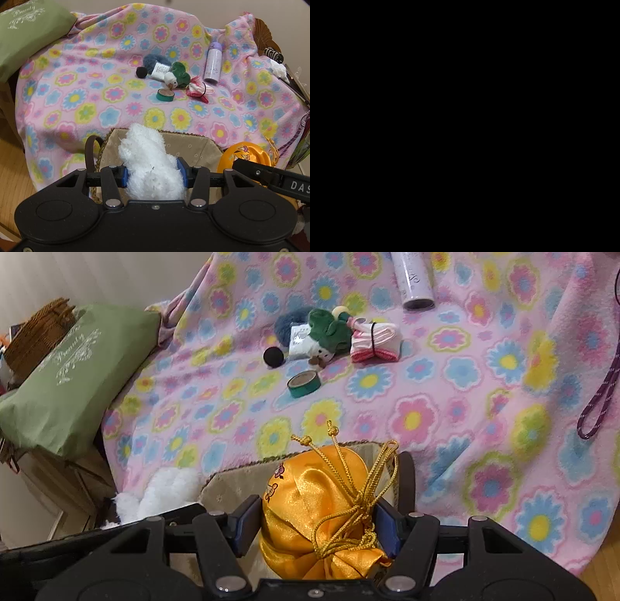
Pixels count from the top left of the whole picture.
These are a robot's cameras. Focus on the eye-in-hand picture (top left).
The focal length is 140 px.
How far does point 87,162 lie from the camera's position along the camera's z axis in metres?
0.175

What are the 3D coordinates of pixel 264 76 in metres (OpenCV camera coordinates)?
(0.377, -0.174, 0.374)

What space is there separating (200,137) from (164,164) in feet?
0.735

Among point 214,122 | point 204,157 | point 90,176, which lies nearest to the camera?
point 90,176

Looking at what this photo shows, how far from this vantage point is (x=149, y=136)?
0.144 metres

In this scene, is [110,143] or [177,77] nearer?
[110,143]

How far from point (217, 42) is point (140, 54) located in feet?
1.197

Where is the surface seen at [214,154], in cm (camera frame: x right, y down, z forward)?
(12.7, 5.9, 29.3)

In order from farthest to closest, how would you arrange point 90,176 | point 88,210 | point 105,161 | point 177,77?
1. point 177,77
2. point 105,161
3. point 90,176
4. point 88,210

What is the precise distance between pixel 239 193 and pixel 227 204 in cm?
1.1

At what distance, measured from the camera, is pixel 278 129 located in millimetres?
287

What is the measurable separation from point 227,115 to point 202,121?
0.348ft

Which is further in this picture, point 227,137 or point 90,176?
point 227,137

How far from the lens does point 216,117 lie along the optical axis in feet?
1.239

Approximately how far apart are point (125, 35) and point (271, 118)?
0.596 m

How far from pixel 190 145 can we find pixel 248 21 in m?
0.642

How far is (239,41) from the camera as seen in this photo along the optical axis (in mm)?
466

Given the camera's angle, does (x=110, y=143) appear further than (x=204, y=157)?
No

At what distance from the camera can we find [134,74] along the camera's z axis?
0.471 metres

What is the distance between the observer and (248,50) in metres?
0.470

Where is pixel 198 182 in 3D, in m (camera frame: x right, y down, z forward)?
(0.025, 0.033, 0.079)

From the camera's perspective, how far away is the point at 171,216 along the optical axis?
52 mm

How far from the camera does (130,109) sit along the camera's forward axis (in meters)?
0.322
